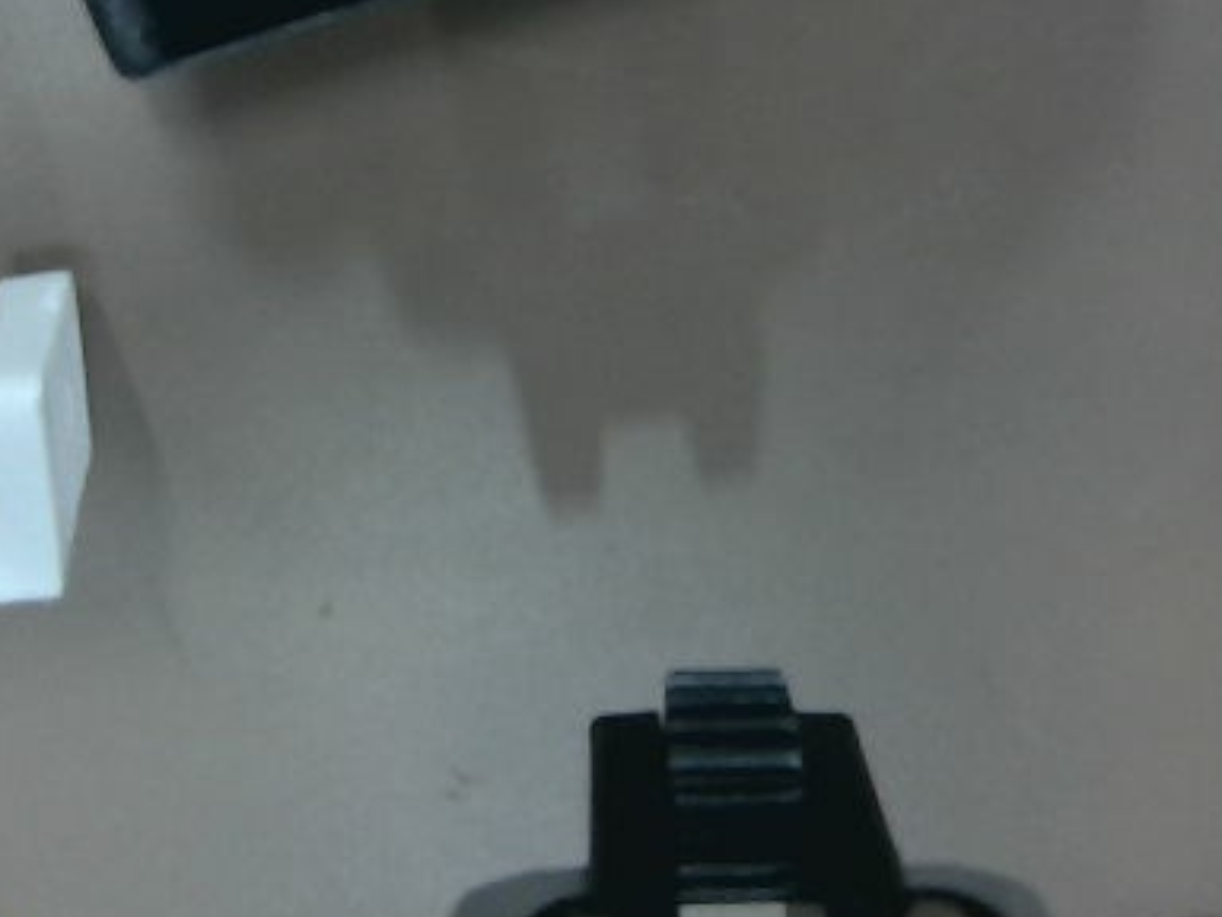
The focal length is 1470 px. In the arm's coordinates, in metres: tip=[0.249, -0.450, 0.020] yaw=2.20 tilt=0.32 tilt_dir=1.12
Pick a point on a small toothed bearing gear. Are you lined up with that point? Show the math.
Small toothed bearing gear: pixel (733, 737)
Where the gripper would land: (662, 621)
Gap right in the image ~ -0.001 m
Gap up in the image ~ 0.016 m, ignoring height (the point only appears below the landing spot because of the viewpoint)
Image right, in the arm's axes = (cos(yaw), sin(yaw)) = (cos(2.20), sin(2.20)) = (-0.589, 0.808)
Image up, in the arm's axes = (-sin(yaw), cos(yaw)) = (-0.808, -0.589)
Move = gap right * image right + gap up * image up = -0.001 * (-0.589, 0.808) + 0.016 * (-0.808, -0.589) = (-0.012, -0.010) m
New position = tip + move = (0.249, -0.450) + (-0.012, -0.010) = (0.237, -0.460) m
Length of the move = sqrt((-0.012)**2 + (-0.010)**2) = 0.016 m
Lined up (within 0.02 m)? 0.016 < 0.02, so yes
